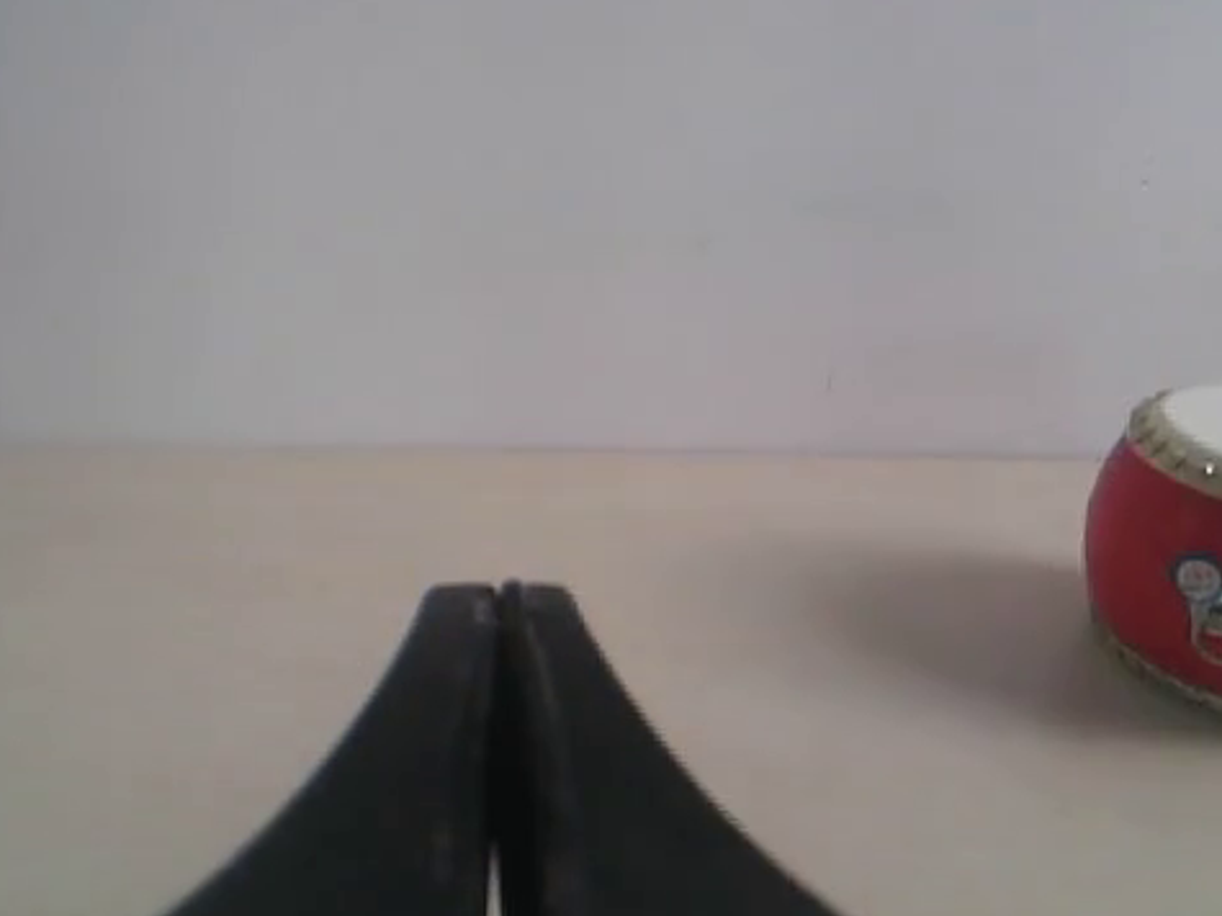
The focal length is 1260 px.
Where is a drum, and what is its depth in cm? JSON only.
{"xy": [1218, 559], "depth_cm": 47.6}
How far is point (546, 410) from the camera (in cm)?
70.8
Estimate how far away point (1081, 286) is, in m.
0.696
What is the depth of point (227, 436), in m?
0.703
